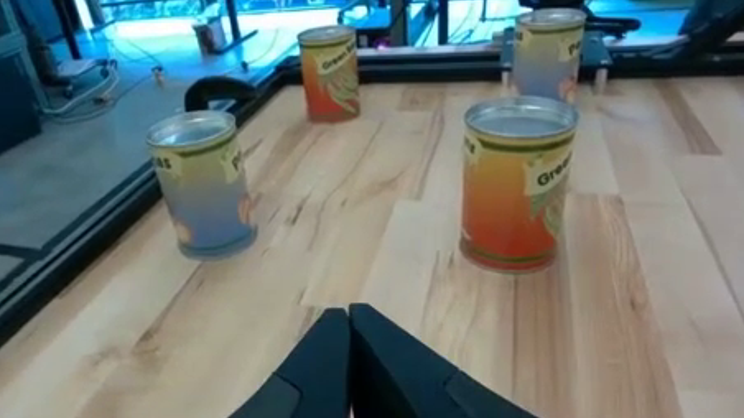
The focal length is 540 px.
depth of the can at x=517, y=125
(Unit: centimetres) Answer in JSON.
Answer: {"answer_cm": 32.1}
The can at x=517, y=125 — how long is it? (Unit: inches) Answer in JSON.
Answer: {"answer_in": 4.5}
